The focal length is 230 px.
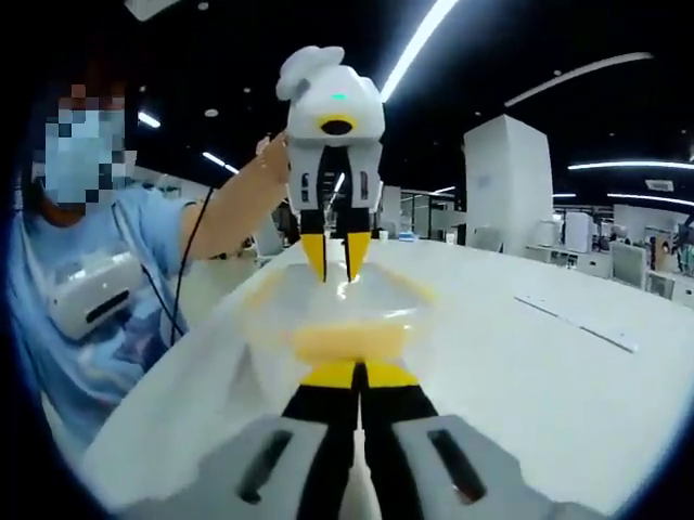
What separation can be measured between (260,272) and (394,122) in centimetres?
389.8

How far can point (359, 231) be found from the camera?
0.21 meters

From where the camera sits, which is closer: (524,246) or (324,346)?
(324,346)

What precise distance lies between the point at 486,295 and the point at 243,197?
0.47 metres

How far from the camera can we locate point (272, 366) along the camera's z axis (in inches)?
7.63

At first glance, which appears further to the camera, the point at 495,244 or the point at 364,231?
the point at 495,244

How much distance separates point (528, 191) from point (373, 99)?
3.38 metres

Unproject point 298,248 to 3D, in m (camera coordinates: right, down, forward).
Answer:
(-0.325, -0.075, 1.185)

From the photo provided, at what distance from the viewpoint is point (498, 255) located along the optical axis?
1.12 meters

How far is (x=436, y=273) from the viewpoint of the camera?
63.1cm

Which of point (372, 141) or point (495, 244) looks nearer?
point (372, 141)

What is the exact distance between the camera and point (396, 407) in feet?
0.22

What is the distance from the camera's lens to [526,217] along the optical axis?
2.47 m

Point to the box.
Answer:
(325, 309)

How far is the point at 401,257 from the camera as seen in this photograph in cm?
93.4

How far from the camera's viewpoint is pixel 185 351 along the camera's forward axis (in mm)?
190

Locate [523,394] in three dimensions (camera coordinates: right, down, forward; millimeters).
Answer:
(140, 114, 133)

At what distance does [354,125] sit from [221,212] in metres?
0.24

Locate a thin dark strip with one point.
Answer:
(605,338)
